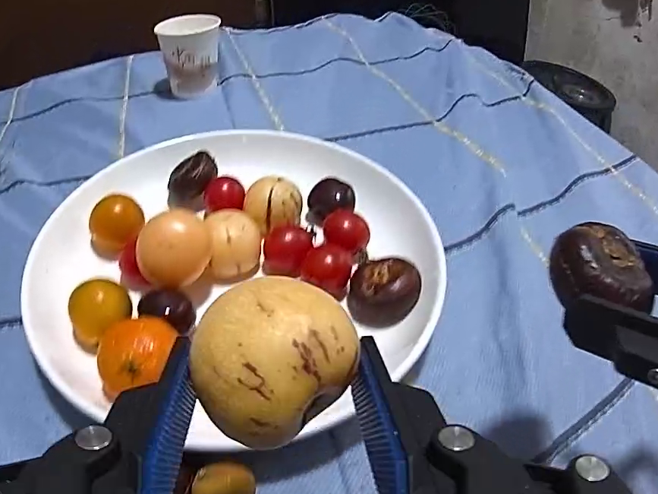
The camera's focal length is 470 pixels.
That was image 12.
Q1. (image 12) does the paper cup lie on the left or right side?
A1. left

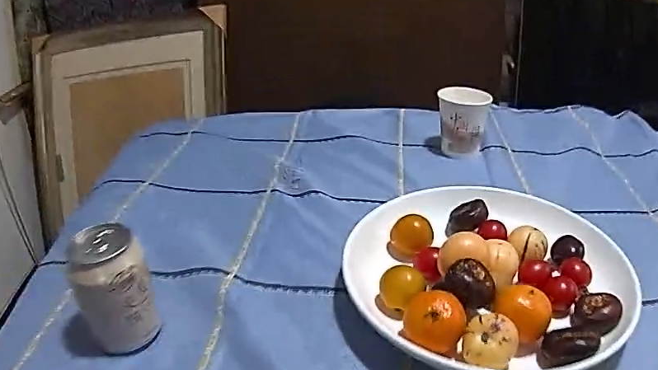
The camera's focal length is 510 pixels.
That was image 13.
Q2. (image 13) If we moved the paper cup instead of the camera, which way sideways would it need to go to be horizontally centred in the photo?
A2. left

